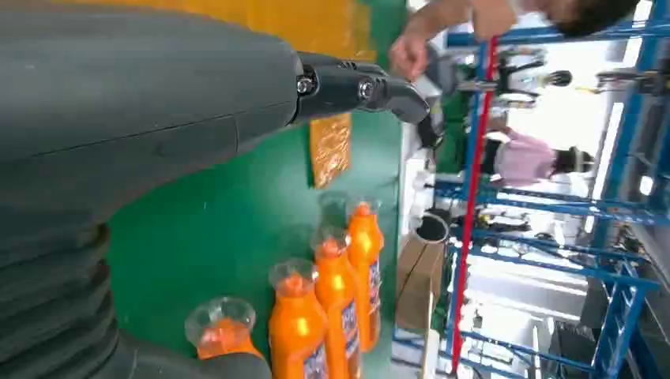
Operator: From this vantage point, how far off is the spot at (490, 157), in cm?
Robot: 236.7
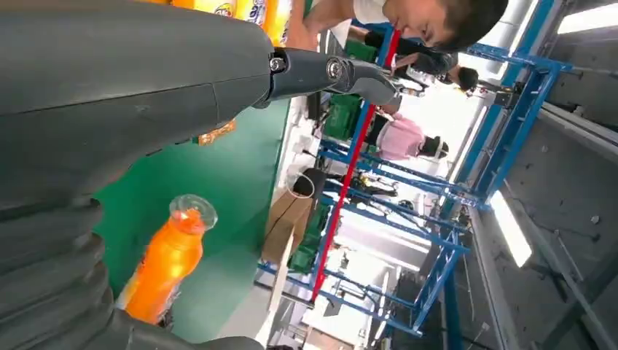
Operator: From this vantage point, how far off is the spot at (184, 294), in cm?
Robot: 69.5
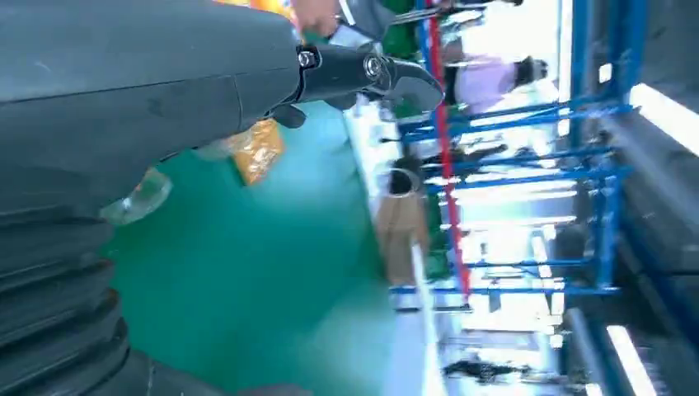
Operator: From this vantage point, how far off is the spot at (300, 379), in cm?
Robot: 54.9
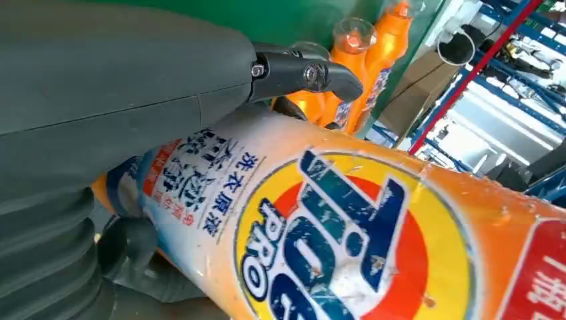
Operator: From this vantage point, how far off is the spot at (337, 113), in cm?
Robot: 47.8
